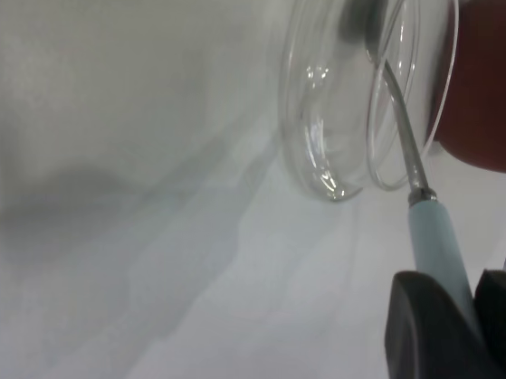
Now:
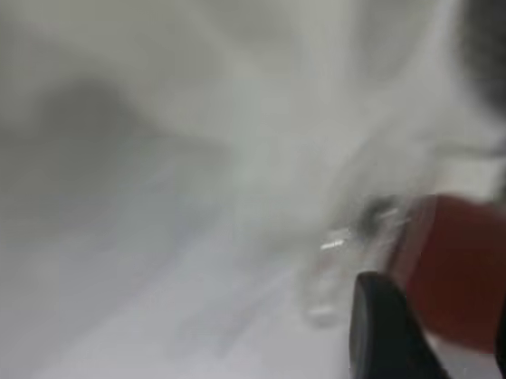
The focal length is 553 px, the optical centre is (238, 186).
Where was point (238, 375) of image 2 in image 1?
[206, 291]
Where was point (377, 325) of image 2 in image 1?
on the gripper
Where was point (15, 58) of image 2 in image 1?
out of view
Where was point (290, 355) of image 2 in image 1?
[290, 245]
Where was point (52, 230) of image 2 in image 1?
out of view
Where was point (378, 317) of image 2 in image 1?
on the gripper
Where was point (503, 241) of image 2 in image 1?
out of view
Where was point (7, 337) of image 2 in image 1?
out of view
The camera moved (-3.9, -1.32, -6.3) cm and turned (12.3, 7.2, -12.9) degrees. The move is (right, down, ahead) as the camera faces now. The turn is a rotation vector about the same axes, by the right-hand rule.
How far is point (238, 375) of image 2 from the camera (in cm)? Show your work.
Same point in image 1: (206, 291)
Lens distortion: small
Without the rotation = (206, 291) rotated by (-12.3, -7.2, 12.9) degrees = (92, 404)
Shift in x = 92 - 238 = -146 px
Pixels from centre = 92 - 238 = -146 px
Depth = (focal length * move right - pixels from centre * move ahead) / shift = (553 * (-3.9) - (-146) * (-6.3)) / (-146) = (-2156.7 - 919.8) / (-146) = -3076.5 / (-146) = 21.1 cm
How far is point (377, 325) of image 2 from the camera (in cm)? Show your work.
Same point in image 1: it moves with the camera, so can't triangulate
Depth: about 10.0 cm
